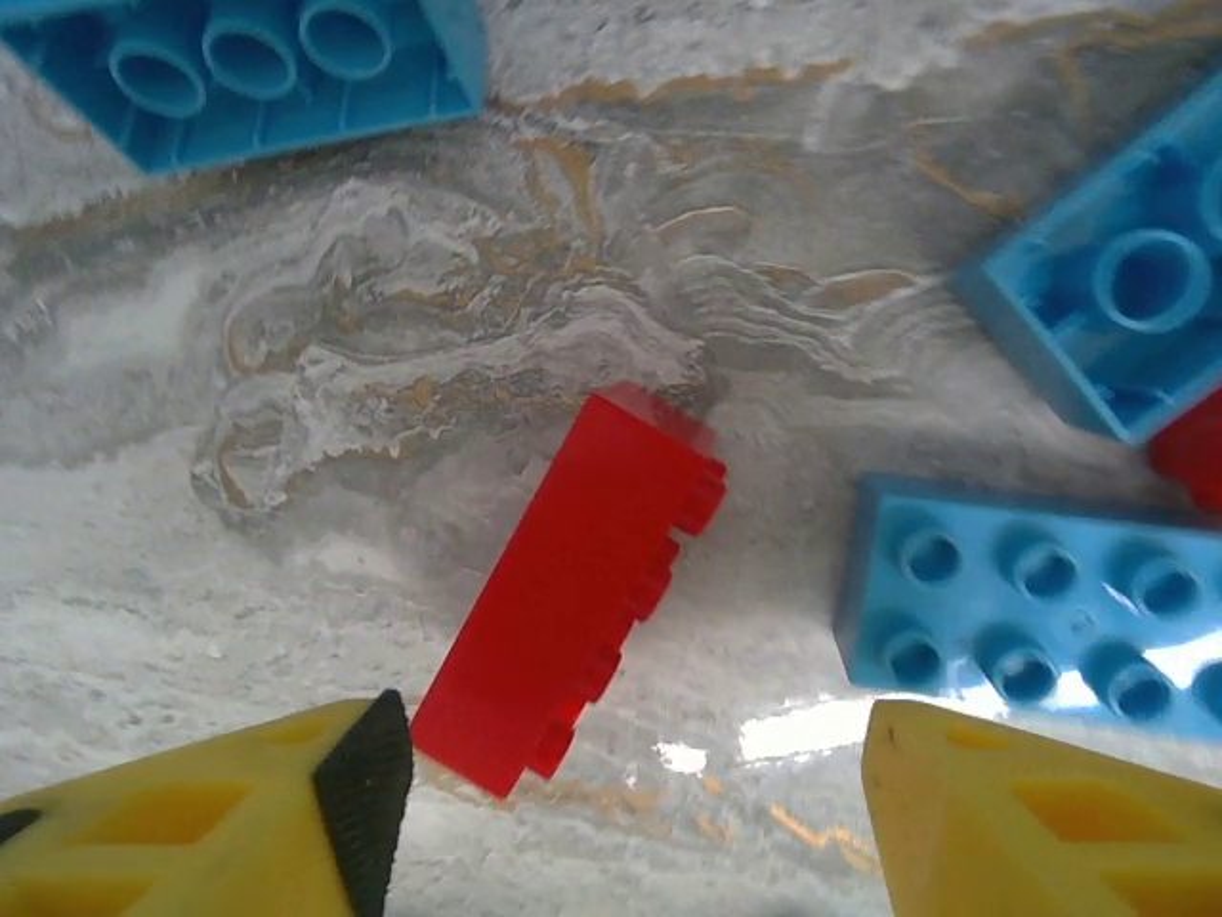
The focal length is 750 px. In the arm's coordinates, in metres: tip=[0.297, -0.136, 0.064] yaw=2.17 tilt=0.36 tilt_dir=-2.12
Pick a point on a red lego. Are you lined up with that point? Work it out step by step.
Red lego: pixel (575, 593)
Going straight down, the gripper lands at: (669, 615)
Gap right in the image ≈ -0.010 m
Gap up in the image ≈ 0.013 m
Image right, in the arm's axes = (cos(yaw), sin(yaw)) = (cos(2.17), sin(2.17)) = (-0.564, 0.826)
Image up, in the arm's axes = (-sin(yaw), cos(yaw)) = (-0.826, -0.564)
Move = gap right × image right + gap up × image up = -0.010 × (-0.564, 0.826) + 0.013 × (-0.826, -0.564) = (-0.005, -0.016) m
Goal = tip + move = (0.297, -0.136) + (-0.005, -0.016) = (0.292, -0.152) m
Length of the move = √((-0.005)² + (-0.016)²) = 0.017 m
Lined up (within 0.02 m)? 0.017 < 0.02, so yes
